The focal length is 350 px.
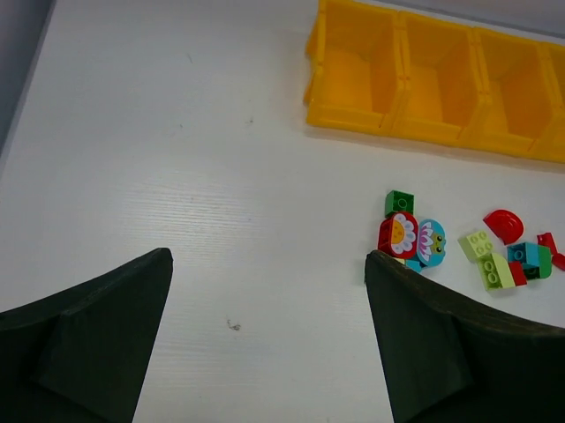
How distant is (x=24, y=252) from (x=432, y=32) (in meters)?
0.619

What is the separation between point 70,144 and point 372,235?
40.5cm

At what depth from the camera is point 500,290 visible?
1.539ft

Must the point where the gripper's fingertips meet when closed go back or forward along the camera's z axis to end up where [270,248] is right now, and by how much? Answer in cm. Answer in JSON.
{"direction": "forward", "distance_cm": 28.3}

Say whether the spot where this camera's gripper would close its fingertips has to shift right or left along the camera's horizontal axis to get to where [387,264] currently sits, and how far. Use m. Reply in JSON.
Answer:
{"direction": "right", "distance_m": 0.044}

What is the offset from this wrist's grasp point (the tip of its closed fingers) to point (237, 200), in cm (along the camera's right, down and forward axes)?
(-4.8, -3.8, 29.4)

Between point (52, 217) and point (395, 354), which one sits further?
point (52, 217)

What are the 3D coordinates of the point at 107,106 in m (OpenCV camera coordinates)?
(-0.228, -0.147, 0.453)

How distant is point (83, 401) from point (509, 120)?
673mm

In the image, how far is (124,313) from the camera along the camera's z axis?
10.6cm

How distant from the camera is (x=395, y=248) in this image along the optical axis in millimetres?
426

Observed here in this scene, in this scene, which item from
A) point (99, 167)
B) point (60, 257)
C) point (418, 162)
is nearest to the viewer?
point (60, 257)

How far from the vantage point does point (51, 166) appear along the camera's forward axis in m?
0.417

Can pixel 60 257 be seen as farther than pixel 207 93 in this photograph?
No

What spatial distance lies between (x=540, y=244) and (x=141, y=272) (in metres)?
0.569

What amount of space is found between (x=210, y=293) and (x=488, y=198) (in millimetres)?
425

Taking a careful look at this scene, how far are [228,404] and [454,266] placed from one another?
1.109 feet

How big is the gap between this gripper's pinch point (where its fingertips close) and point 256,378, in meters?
0.286

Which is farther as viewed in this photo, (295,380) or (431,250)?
(431,250)

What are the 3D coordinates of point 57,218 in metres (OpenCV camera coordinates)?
(-0.259, 0.002, 0.399)

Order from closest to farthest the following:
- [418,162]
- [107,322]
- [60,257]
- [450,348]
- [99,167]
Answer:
[450,348] → [107,322] → [60,257] → [99,167] → [418,162]

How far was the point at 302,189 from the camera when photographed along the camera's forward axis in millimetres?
464

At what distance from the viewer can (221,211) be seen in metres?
0.435

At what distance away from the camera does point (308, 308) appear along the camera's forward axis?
1.368 ft

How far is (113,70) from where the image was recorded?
0.471m

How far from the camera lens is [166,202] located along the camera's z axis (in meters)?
0.427

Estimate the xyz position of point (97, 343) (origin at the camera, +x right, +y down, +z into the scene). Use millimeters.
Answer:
(-48, 34, 91)
